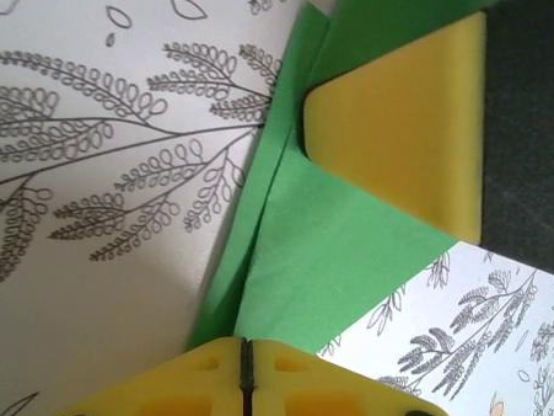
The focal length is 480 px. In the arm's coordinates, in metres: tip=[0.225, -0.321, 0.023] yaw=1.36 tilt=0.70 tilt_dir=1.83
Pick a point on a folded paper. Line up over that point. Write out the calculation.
Folded paper: pixel (356, 260)
Where the gripper would land: (221, 345)
Error right in the image ~ 0.039 m
Error up in the image ~ 0.012 m
Image right, in the arm's axes = (cos(yaw), sin(yaw)) = (cos(1.36), sin(1.36)) = (0.209, 0.978)
Image up, in the arm's axes = (-sin(yaw), cos(yaw)) = (-0.978, 0.209)
Move = error right * image right + error up * image up = 0.039 * (0.209, 0.978) + 0.012 * (-0.978, 0.209) = (-0.004, 0.041) m
New position = tip + move = (0.225, -0.321) + (-0.004, 0.041) = (0.221, -0.280) m
Length of the move = sqrt((-0.004)**2 + 0.041**2) = 0.041 m
Already lined up (within 0.02 m)? 0.041 >= 0.02, so no
